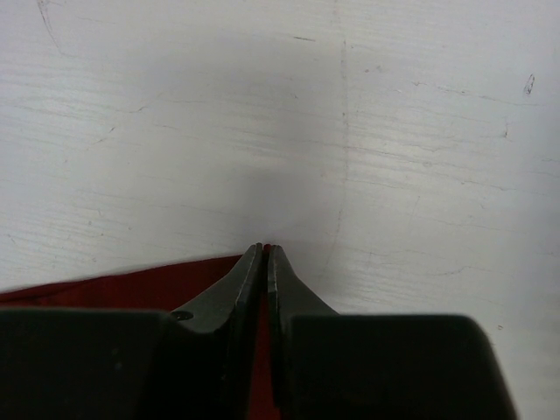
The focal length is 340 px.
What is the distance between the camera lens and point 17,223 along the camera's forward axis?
15.2 centimetres

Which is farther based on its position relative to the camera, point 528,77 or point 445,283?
point 445,283

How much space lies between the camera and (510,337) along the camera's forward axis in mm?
150

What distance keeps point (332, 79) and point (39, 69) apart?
0.382 ft

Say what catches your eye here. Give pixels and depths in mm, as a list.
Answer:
- maroon cloth (132, 284): 155 mm

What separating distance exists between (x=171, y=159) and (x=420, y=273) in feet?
0.378

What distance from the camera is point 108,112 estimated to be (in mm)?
138

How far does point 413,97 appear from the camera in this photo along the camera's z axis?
0.130 meters

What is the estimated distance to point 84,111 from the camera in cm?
13.9

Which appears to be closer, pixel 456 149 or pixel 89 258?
pixel 456 149

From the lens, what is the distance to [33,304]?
0.161m

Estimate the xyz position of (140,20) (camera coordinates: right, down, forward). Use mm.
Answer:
(-53, -74, 129)

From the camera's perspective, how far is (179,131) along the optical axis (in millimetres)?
138

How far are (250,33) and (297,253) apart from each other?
0.089 m

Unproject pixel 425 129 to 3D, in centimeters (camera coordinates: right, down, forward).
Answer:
(5.6, -3.3, 13.2)

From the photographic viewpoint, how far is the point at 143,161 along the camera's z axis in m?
0.142

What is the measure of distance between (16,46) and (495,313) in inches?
8.95
